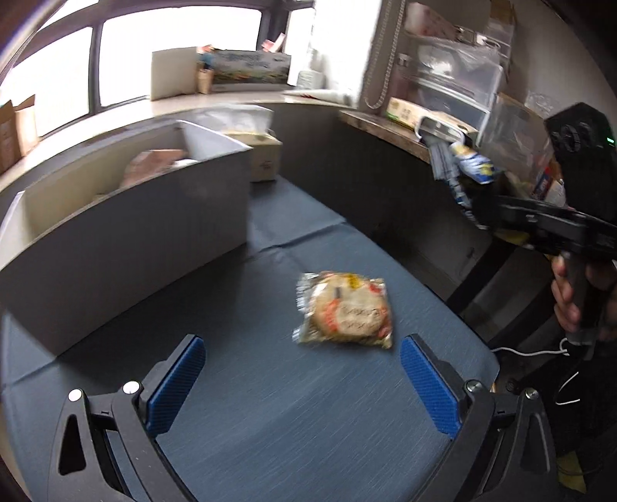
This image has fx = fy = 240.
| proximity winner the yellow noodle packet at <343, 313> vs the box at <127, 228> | The box. |
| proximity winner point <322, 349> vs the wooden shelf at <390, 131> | Point <322, 349>. |
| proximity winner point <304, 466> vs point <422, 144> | Point <304, 466>. |
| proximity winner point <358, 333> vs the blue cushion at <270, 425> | The blue cushion at <270, 425>. |
